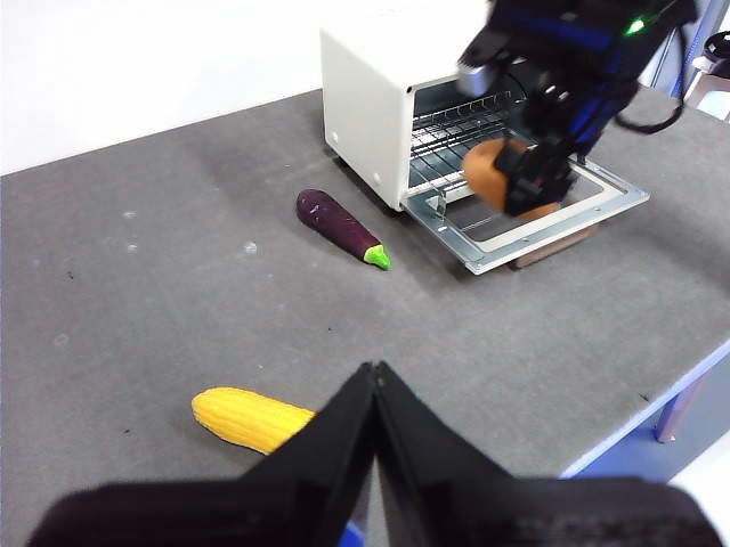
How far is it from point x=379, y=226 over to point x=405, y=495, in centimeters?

62.0

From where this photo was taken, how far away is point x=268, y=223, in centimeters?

69.8

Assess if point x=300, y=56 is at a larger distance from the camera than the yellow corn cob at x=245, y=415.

Yes.

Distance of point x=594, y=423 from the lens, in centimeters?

49.2

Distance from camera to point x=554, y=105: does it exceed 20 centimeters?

Yes.

